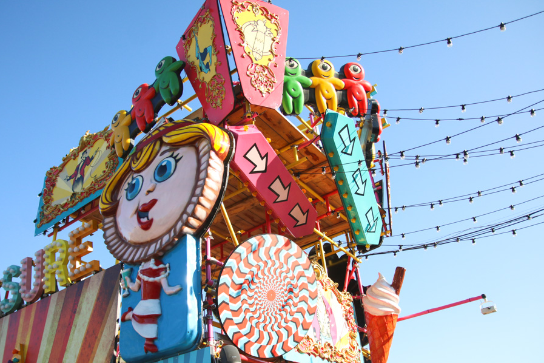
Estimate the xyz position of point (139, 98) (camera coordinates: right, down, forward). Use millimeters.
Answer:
(-3389, -2128, 13799)

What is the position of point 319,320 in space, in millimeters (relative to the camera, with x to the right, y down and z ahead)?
(1063, 3091, 12113)

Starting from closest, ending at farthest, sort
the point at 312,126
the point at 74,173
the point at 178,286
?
the point at 178,286, the point at 312,126, the point at 74,173

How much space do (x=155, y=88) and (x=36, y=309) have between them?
20.6 ft

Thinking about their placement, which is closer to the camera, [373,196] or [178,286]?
[178,286]

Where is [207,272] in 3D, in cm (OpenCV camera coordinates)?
(-119, 168, 997)

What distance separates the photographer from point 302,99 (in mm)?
12881

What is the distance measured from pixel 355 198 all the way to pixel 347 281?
2566 millimetres

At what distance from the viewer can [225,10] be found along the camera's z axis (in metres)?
11.9

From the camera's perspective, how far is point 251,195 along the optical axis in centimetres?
1368

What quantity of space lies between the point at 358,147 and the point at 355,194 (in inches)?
48.5

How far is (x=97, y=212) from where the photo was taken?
15.8 m

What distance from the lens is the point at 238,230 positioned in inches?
603

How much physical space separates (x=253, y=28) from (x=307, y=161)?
3.62 metres

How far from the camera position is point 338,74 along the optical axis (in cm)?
1423

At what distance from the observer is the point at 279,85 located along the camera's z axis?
12133 millimetres

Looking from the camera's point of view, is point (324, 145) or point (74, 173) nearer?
point (324, 145)

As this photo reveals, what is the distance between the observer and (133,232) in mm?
10735

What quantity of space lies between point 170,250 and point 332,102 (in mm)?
5878

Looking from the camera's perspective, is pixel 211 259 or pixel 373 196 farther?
pixel 373 196

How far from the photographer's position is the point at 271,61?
1231 centimetres

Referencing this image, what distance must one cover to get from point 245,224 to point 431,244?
500 cm

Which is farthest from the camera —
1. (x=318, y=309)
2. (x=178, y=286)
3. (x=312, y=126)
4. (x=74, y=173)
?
(x=74, y=173)
